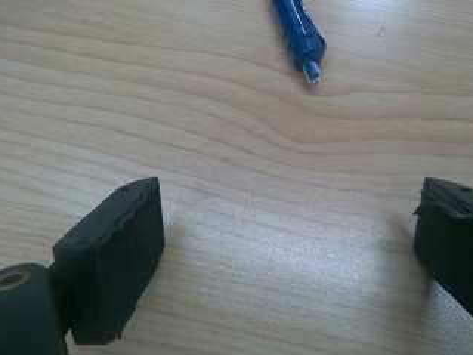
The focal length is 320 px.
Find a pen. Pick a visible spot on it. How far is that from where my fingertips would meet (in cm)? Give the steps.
Where the fingertips would meet: at (286, 201), depth ≈ 11.2 cm
Pen: at (300, 34), depth ≈ 13.4 cm
Ahead = object depth - fingertip depth = 13.4 - 11.2 = 2.2 cm
Right of the fingertips ≈ 0.8 cm
Down from the fingertips ≈ -6.8 cm
Total distance = √(ahead² + right² + down²) = √(2.2² + 0.8² + (-6.8)²) = 7.2 cm
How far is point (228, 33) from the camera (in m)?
0.15
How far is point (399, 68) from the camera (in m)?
0.14
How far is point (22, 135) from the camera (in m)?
0.12
